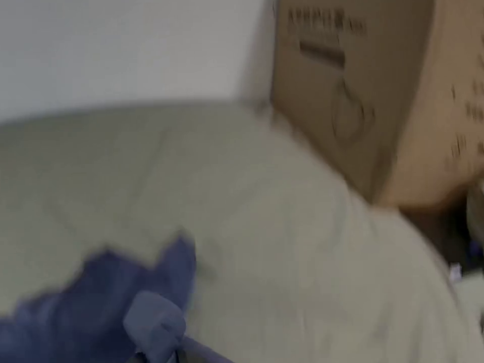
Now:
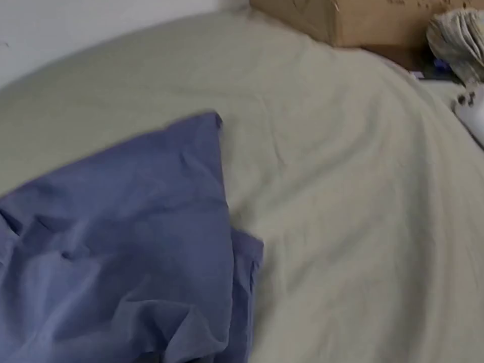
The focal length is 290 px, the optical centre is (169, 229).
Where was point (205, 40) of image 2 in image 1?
[222, 147]
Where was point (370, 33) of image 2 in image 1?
[414, 195]
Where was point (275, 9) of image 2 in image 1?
[307, 126]
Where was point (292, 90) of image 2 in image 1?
[327, 272]
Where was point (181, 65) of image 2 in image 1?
[197, 188]
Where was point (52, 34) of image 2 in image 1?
[48, 81]
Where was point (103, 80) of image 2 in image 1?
[98, 179]
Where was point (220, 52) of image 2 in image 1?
[242, 177]
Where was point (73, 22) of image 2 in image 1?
[74, 74]
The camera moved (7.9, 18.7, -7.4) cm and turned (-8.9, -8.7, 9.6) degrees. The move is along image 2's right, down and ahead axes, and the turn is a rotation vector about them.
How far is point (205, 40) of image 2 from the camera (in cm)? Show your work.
In image 1: (222, 147)
Lens distortion: too large to triangulate
Depth: about 65.0 cm
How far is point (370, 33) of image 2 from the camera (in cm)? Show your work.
In image 1: (414, 195)
Lens distortion: too large to triangulate
Depth: about 39.2 cm
